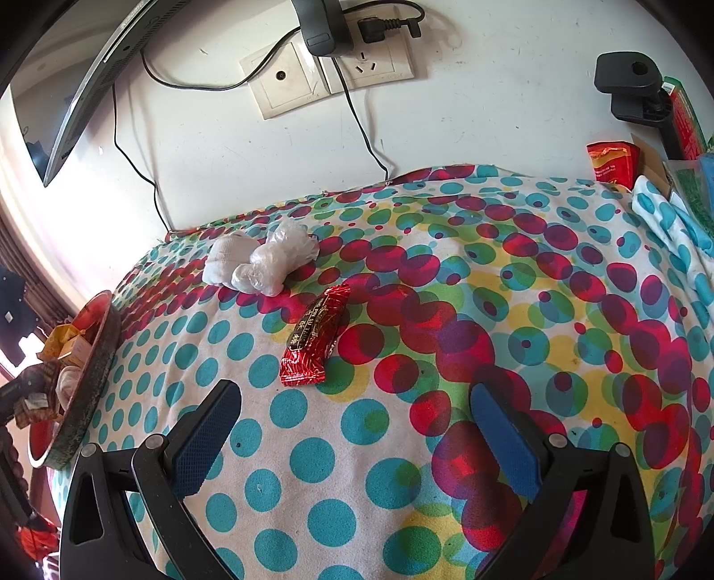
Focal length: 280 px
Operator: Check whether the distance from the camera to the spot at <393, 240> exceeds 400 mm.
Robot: No.
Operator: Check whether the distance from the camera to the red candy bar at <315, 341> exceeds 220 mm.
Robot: No.
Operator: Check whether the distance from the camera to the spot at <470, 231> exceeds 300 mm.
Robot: No.
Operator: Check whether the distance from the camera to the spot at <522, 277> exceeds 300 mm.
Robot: No.
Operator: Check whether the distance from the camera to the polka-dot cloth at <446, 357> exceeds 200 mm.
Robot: No.
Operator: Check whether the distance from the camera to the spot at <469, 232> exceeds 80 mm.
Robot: Yes.
